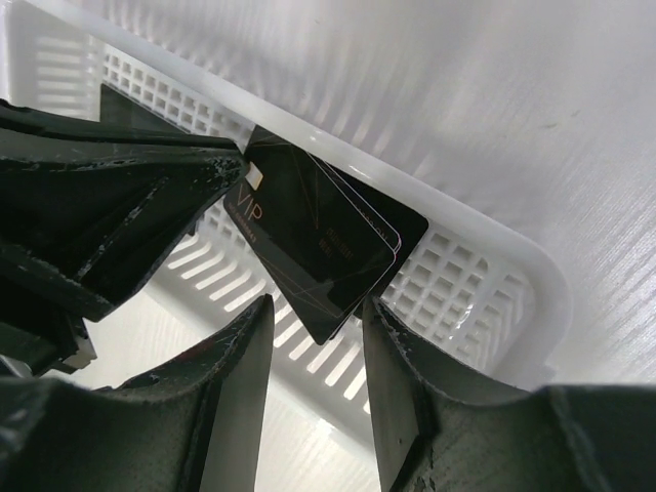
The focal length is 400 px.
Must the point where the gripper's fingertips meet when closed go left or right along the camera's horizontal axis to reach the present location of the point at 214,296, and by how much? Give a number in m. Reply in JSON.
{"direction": "left", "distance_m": 0.050}

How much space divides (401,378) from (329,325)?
0.077 m

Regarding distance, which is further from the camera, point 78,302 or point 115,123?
point 115,123

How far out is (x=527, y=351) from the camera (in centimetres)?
11.0

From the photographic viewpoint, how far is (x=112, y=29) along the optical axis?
0.500 feet

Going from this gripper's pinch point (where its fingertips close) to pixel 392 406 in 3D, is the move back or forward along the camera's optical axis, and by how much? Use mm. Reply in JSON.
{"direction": "back", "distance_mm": 64}

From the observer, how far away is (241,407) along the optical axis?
86 millimetres

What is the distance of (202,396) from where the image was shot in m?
0.064

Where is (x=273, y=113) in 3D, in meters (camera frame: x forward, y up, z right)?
(0.127, 0.043, -0.017)

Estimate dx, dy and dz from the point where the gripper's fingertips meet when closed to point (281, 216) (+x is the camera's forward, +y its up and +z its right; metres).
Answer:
(0.016, 0.033, -0.015)

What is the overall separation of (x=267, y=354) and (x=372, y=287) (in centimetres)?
4.4

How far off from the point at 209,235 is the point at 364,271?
0.105 metres

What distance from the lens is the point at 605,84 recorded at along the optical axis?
0.116m

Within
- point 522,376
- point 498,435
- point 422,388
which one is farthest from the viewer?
point 522,376

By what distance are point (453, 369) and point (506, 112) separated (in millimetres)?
90

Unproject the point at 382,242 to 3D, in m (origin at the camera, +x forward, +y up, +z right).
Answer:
(0.138, 0.002, 0.019)

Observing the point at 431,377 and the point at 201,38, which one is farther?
the point at 201,38

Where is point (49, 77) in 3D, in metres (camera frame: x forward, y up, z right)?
(0.214, 0.093, -0.150)

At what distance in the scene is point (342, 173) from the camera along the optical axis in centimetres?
14.6

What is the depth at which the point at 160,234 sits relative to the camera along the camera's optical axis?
0.161 meters

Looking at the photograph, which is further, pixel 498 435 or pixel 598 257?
pixel 598 257

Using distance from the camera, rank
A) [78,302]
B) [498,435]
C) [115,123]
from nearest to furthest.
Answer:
[498,435], [78,302], [115,123]

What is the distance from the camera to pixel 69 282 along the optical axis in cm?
13.2

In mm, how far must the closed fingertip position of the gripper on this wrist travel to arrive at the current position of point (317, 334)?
16

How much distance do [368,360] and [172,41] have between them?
6.79 inches

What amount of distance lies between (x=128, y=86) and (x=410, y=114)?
0.513 feet

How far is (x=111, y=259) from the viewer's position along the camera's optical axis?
0.484 ft
